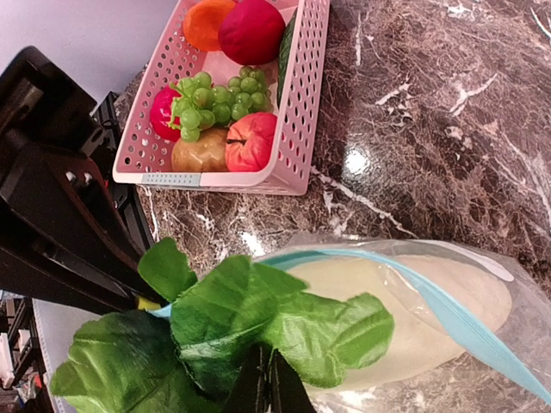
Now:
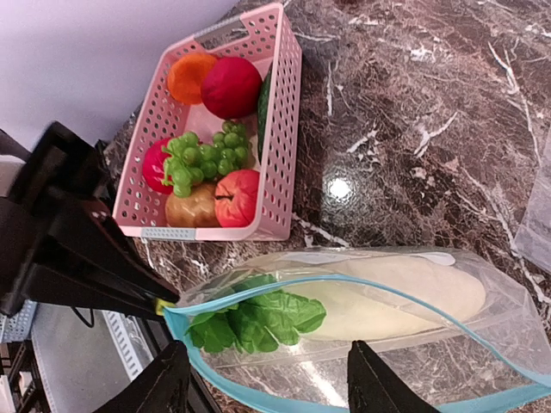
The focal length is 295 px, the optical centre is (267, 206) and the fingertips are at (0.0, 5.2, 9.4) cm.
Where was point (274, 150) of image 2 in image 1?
[295, 91]
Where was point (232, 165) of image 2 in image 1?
[247, 111]
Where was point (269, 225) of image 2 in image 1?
[284, 174]
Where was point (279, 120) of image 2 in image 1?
[303, 62]
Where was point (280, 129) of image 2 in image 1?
[303, 71]
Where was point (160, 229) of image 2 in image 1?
[163, 174]
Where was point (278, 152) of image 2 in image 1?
[300, 95]
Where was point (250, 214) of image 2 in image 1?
[264, 159]
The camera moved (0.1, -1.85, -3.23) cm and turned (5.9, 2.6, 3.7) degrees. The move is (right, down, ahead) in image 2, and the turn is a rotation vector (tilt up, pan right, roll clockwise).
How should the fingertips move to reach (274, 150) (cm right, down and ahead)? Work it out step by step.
In image 1: (295, 91)
Lens distortion: too large to triangulate
Depth ≈ 26.9 cm
Right of the camera = (x − centre x) × depth ÷ focal length = (274 − 267) × 26.9 ÷ 295 = 0.6 cm
Down from the camera = (y − centre y) × depth ÷ focal length = (150 − 206) × 26.9 ÷ 295 = -5.1 cm
Offset = (right, down, depth) − fingertips = (0.6, -5.1, 26.9) − (0.0, 5.2, 9.4) = (0.6, -10.3, 17.5) cm
Between the fingers? no
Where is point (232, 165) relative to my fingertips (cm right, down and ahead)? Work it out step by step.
In image 1: (247, 111)
Lens distortion: too large to triangulate
Depth ≈ 32.2 cm
Right of the camera = (x − centre x) × depth ÷ focal length = (232 − 267) × 32.2 ÷ 295 = -3.8 cm
Down from the camera = (y − centre y) × depth ÷ focal length = (165 − 206) × 32.2 ÷ 295 = -4.5 cm
Offset = (right, down, depth) − fingertips = (-3.8, -4.5, 32.2) − (0.0, 5.2, 9.4) = (-3.8, -9.7, 22.8) cm
Between the fingers? no
